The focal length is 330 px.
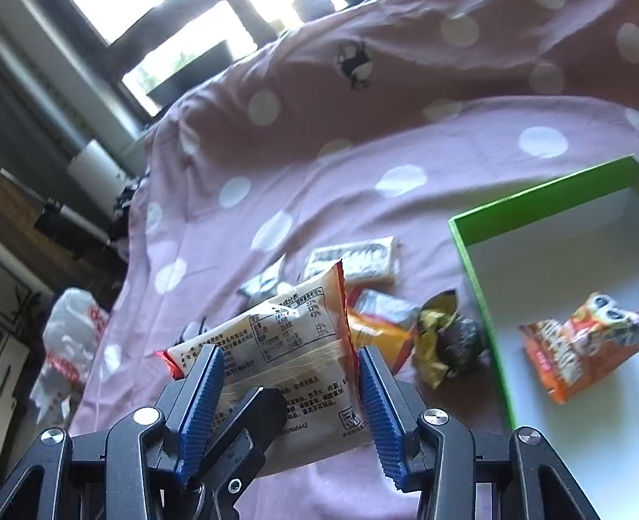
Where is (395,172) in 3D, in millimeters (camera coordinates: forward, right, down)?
(435, 105, -118)

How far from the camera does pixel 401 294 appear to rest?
0.312 meters

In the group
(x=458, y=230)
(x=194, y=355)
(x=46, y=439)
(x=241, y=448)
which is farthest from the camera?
(x=458, y=230)

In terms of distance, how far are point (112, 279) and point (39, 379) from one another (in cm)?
74.0

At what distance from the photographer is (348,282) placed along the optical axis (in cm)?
33.6

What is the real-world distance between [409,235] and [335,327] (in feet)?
0.852

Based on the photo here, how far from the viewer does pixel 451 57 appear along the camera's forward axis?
0.444 m

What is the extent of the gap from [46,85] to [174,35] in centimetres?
60.9

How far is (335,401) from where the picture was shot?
110 millimetres

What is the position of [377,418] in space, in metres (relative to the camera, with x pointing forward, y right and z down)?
(0.090, 0.018, 0.046)

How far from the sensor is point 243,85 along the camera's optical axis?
1.920ft

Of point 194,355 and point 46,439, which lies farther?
point 194,355

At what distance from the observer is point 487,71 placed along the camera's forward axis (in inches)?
16.69

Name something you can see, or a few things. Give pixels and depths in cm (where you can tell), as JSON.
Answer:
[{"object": "pale flat packet", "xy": [354, 260], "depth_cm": 34.7}, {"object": "pink polka-dot sheet", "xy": [345, 141], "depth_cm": 56.0}, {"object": "green-rimmed white box", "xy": [556, 187], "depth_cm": 21.8}, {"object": "orange snack bag", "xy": [583, 346]}]

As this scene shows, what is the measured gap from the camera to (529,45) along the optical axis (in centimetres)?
37.3

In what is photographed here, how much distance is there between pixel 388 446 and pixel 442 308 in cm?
16.8

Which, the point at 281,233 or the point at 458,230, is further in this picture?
the point at 281,233

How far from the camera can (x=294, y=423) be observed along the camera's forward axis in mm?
111
